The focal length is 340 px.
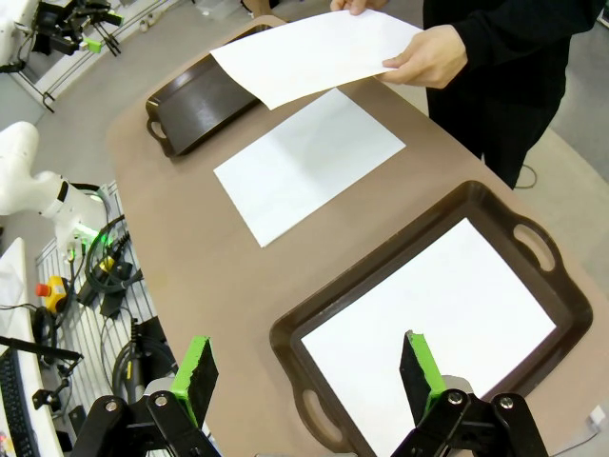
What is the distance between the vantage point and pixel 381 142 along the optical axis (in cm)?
57.6

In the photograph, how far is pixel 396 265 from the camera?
47.6 cm

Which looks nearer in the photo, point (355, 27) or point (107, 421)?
point (107, 421)

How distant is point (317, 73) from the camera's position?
40.5 centimetres

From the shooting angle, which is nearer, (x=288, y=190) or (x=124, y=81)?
(x=288, y=190)

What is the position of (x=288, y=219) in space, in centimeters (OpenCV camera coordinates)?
(-2.8, -2.9, 56.3)

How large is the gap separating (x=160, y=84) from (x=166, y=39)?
2566mm

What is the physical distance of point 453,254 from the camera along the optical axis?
459 millimetres

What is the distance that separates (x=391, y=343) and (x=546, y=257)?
0.26 meters

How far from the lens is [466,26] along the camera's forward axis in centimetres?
38.2

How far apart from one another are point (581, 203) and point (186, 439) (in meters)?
1.77

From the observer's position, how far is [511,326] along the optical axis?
396 millimetres

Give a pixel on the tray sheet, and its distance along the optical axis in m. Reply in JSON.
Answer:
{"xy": [428, 325], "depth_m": 0.432}

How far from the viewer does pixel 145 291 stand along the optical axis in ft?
2.48

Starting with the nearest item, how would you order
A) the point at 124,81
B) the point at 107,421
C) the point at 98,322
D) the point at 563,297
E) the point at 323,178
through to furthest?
the point at 107,421, the point at 563,297, the point at 323,178, the point at 98,322, the point at 124,81

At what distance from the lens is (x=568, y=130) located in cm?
138.9

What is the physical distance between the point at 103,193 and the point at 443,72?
94.5 centimetres

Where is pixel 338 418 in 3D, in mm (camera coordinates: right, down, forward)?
(43, 241, 414)
